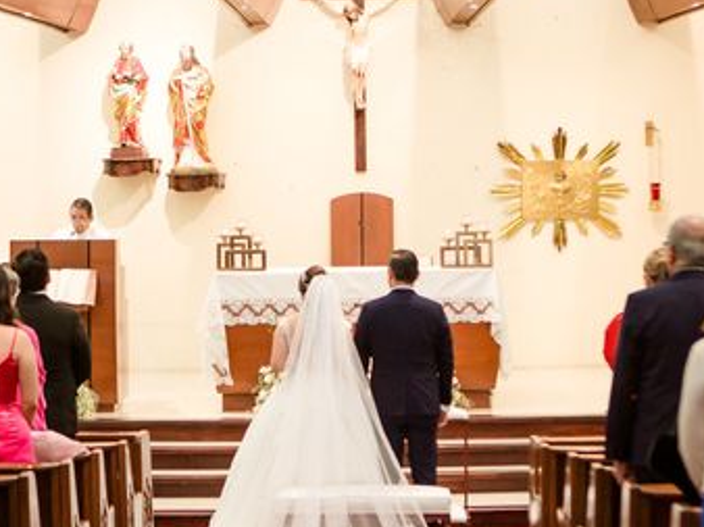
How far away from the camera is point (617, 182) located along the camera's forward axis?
13.2 metres

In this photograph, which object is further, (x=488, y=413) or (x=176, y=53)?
(x=176, y=53)

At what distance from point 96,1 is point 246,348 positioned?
4702 millimetres

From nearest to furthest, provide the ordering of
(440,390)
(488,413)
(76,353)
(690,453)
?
1. (690,453)
2. (76,353)
3. (440,390)
4. (488,413)

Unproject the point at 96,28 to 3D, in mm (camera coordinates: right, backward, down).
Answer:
(-2236, -13077, -2062)

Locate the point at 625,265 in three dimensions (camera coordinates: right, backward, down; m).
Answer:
(2.41, -13.19, 0.02)

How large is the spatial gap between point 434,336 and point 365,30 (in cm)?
656

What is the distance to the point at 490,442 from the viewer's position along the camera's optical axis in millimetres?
8935

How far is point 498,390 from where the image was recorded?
36.6ft

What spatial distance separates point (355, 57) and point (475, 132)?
4.17 feet

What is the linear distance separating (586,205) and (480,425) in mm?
4533

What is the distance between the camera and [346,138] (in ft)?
43.8

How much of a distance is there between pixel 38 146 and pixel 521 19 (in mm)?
4401

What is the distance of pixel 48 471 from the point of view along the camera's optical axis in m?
4.51

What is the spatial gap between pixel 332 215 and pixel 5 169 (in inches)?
113

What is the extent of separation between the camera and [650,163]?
43.0 ft

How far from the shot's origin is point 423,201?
43.7ft

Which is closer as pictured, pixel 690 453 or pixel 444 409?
pixel 690 453

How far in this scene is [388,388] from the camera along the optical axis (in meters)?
7.00

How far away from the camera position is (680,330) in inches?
168

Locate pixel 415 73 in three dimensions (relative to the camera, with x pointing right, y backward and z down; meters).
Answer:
(0.56, -13.34, -1.68)

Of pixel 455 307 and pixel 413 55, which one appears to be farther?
pixel 413 55

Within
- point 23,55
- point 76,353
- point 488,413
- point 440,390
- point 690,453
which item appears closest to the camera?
point 690,453
